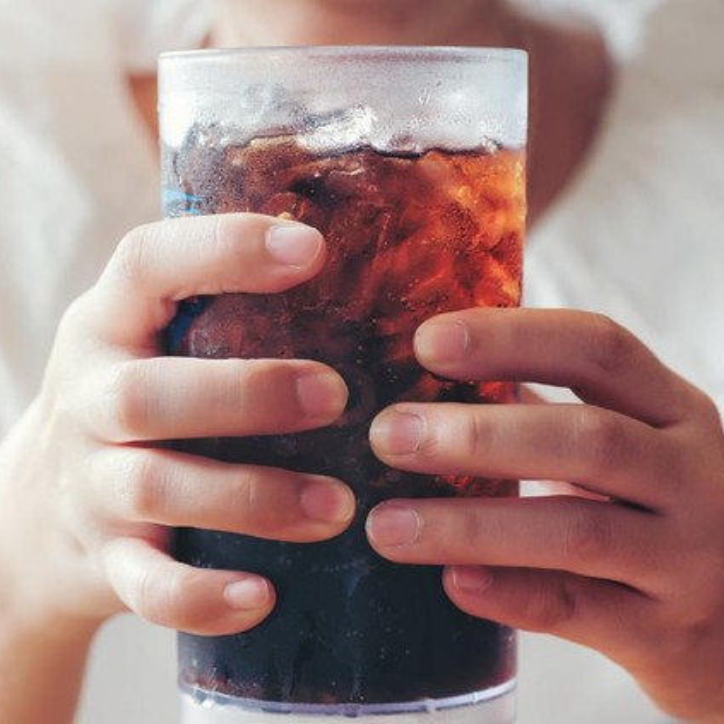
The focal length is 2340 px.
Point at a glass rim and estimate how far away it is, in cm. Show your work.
Location: (350, 52)
Edges: (158, 59), (524, 52)
Size in pixels = sqrt((524 - 158)**2 + (59 - 52)**2) = 366 px
Real size ~ 8.0 cm
Depth = focal length * real size / size in pixels = 2340 * 8.0 / 366 = 51.1 cm
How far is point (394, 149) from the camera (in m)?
0.514
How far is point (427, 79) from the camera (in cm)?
51.7
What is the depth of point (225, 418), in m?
0.516
